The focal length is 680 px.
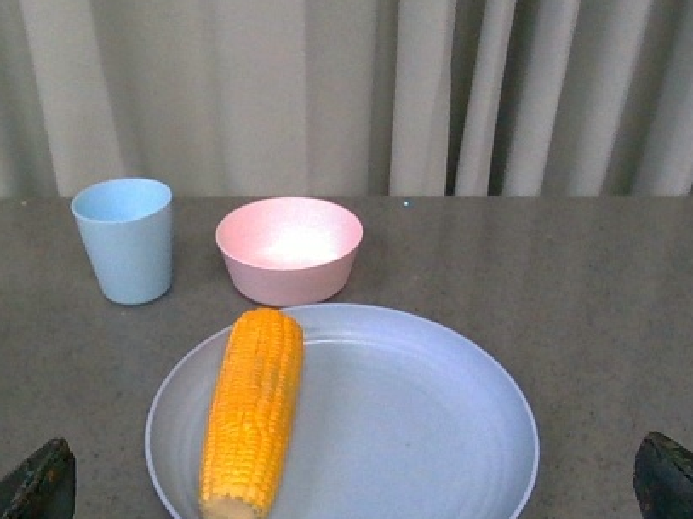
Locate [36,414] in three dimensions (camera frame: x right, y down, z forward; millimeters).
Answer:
(-204, 102, 426)

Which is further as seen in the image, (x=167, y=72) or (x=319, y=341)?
(x=167, y=72)

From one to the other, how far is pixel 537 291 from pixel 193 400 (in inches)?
12.08

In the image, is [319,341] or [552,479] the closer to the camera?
[552,479]

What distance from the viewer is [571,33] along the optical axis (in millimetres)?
625

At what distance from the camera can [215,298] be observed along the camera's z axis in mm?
551

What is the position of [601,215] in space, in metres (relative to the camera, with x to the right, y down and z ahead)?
(0.257, -0.044, 0.708)

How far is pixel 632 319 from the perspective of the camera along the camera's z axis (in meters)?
0.55

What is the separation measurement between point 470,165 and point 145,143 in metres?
0.34

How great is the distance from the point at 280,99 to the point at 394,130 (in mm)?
118

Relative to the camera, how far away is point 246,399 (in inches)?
14.89

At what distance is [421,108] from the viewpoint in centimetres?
66.7

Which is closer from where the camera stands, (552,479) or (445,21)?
(552,479)

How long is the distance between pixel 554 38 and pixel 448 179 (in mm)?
172

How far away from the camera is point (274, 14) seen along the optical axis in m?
0.62

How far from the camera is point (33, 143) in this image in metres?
0.71

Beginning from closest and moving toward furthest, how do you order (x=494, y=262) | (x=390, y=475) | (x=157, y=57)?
(x=390, y=475), (x=494, y=262), (x=157, y=57)

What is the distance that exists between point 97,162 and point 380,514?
490mm

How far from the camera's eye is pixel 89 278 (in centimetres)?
57.4

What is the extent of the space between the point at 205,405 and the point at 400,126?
37.8cm

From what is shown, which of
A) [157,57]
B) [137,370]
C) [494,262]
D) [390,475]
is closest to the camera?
[390,475]

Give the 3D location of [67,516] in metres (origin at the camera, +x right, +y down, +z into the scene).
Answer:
(-0.040, 0.036, 0.091)

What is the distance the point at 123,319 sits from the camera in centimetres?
52.3
